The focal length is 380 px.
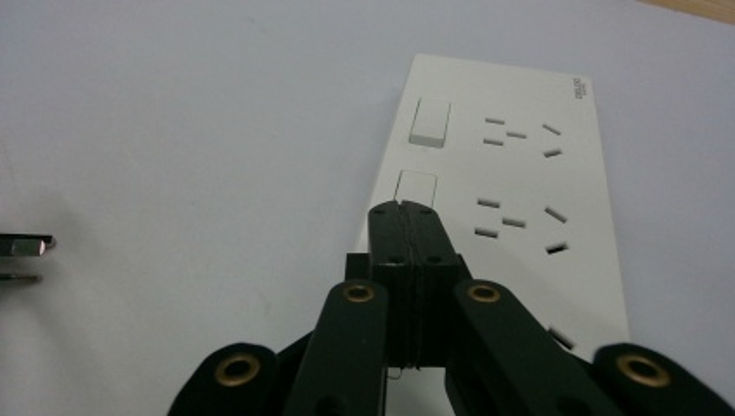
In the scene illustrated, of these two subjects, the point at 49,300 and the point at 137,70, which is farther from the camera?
the point at 137,70

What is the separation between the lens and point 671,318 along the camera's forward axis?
13.4cm

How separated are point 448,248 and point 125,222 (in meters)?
0.14

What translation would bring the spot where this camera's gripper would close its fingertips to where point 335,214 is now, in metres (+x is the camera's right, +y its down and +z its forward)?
(-0.022, -0.004, 0.049)

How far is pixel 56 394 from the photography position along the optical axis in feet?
0.40

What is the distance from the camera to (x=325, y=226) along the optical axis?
0.516 feet

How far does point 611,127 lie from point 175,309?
215 mm

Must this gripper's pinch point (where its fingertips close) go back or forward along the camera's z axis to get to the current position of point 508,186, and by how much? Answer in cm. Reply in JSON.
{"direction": "forward", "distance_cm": 2.6}

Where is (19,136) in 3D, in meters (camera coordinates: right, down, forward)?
(-0.177, -0.036, 0.191)

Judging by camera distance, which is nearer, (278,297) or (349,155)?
(278,297)

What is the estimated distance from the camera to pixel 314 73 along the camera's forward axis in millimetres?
217

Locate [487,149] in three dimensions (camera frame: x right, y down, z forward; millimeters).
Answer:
(48, -23, 149)

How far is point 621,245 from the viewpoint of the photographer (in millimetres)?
151

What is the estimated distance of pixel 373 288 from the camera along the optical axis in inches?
2.87

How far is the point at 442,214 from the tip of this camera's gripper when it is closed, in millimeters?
27

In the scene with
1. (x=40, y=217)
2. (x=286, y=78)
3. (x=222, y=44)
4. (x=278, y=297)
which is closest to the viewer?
(x=278, y=297)

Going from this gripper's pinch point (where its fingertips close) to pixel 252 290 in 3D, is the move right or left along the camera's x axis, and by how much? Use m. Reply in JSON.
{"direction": "left", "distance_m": 0.052}

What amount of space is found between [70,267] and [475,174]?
0.16 metres

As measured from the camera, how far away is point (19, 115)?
0.20 m

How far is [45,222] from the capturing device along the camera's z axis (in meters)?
0.16

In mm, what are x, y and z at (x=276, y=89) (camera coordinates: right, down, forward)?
(-50, -66, 209)

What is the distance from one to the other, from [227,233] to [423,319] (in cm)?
10.5

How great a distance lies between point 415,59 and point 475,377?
15.8cm

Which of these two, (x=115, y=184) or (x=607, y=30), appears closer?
(x=115, y=184)

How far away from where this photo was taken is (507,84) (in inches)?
6.80

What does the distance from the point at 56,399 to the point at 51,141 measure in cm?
13.1

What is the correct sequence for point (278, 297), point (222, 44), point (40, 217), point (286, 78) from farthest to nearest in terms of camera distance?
point (222, 44) > point (286, 78) > point (40, 217) > point (278, 297)
